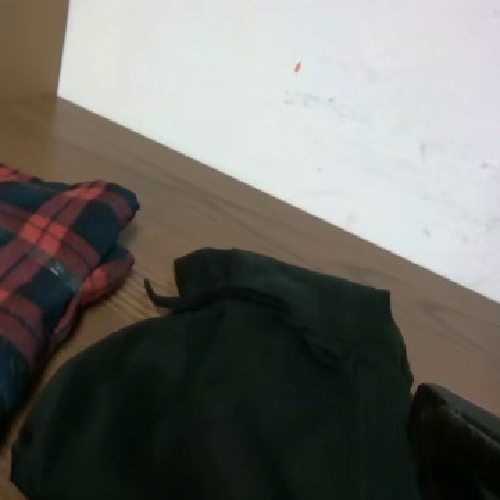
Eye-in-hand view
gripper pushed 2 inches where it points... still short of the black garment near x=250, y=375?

Yes.

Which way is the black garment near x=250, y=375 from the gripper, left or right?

Right.

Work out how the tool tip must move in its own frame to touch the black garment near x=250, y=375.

1.6 inches right, 4.4 inches down and 5.4 inches forward.

